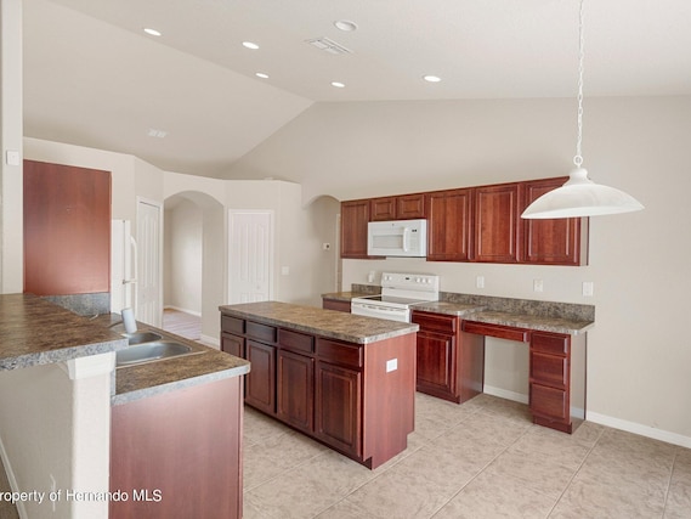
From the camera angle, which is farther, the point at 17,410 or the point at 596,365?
the point at 596,365

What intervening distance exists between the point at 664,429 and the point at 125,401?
4.01m

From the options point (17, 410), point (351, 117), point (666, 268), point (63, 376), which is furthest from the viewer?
point (351, 117)

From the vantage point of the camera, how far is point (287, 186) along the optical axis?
624 centimetres

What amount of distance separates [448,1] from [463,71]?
119 centimetres

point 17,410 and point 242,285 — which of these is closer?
point 17,410

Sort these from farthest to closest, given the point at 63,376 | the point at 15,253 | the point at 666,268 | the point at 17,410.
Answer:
the point at 666,268
the point at 15,253
the point at 17,410
the point at 63,376

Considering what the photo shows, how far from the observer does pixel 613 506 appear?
2.48m

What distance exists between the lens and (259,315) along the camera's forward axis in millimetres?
3355

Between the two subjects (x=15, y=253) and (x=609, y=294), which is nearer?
(x=15, y=253)

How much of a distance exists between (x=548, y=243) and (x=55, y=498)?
12.5 feet

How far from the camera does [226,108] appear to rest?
5.75m

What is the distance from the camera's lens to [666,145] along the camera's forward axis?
11.0 ft

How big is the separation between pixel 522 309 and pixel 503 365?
2.17 ft

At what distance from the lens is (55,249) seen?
288 cm

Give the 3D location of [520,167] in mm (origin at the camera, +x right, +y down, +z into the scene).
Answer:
(1757, -932, 4143)

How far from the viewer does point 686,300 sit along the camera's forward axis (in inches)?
129

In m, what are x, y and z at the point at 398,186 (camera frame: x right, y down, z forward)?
(0.67, -0.92, 5.14)

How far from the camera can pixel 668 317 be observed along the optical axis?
337cm

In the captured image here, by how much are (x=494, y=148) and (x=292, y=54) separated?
2277 mm

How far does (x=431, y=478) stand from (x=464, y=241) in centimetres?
238

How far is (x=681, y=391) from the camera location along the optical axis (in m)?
3.32

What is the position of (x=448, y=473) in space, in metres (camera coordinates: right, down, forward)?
(0.70, 1.45, 2.77)
